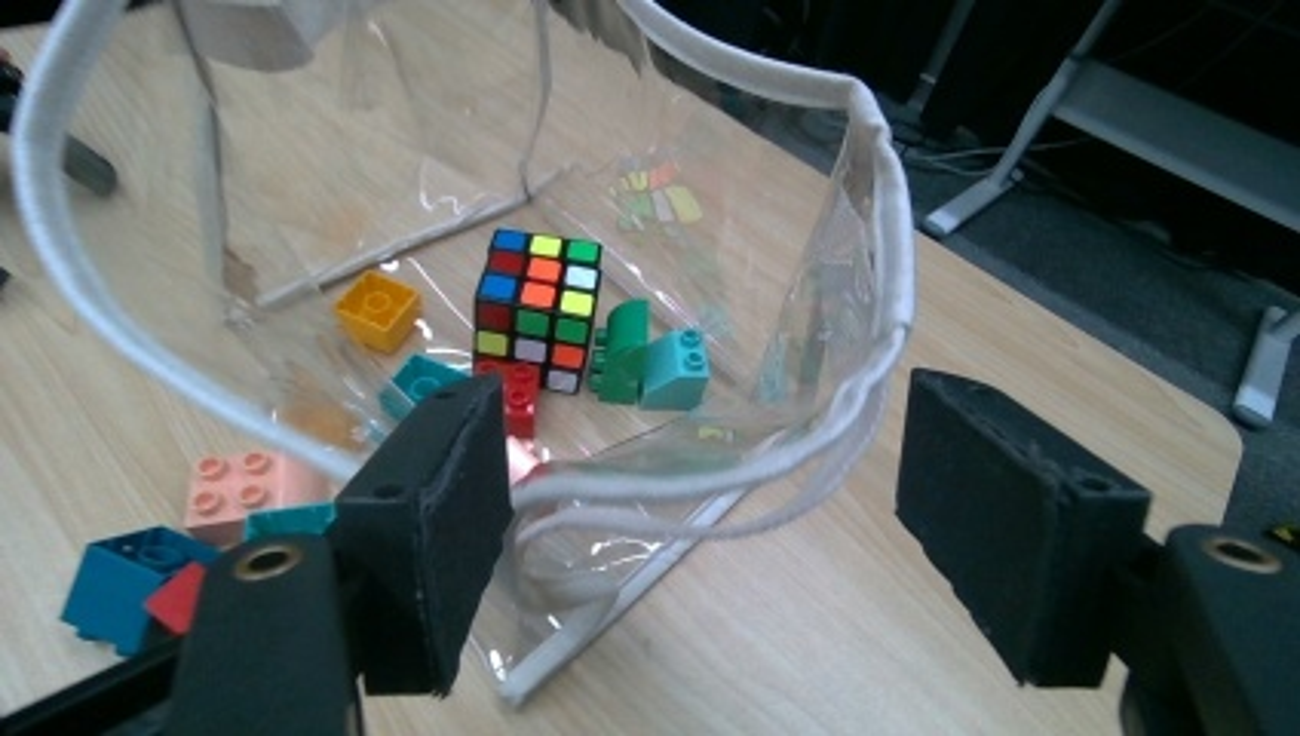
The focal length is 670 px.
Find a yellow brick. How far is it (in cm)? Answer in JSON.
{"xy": [378, 308], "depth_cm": 34.3}
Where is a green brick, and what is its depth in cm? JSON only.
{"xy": [623, 351], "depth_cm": 32.1}
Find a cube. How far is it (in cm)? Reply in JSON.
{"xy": [538, 308], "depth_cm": 30.6}
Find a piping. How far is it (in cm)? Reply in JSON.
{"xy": [881, 200], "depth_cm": 17.4}
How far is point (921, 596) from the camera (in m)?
0.307
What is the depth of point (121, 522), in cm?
26.8
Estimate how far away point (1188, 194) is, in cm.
179.2
